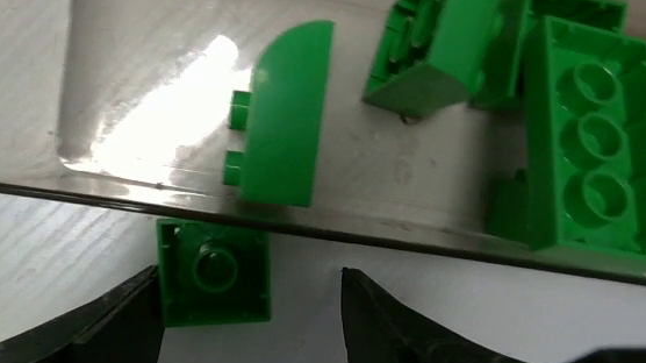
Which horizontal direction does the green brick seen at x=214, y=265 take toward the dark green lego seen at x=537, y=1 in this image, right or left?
Right.

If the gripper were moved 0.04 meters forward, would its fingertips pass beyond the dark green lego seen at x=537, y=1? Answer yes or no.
No.

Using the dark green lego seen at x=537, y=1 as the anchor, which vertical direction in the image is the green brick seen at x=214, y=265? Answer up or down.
Down.

